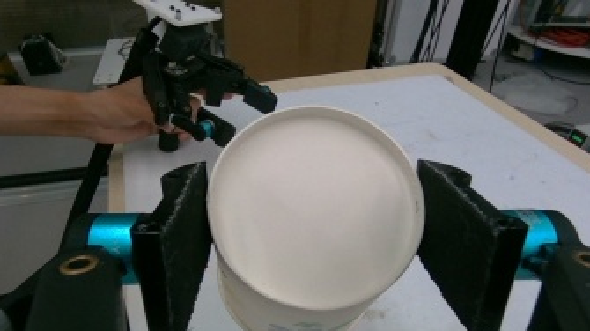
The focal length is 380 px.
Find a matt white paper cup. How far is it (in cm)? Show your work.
Pixel: (316, 198)
Edge pixels: (228, 144), (379, 295)
Size in pixels = √((379 - 228)² + (295 - 144)²) = 214 px
Physical size ≈ 5.4 cm
Distance from the camera = focal length · physical size / size in pixels = 380 · 5.4 / 214 = 9.6 cm
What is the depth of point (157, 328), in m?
0.08
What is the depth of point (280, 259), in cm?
9.6
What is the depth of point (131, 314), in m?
0.29
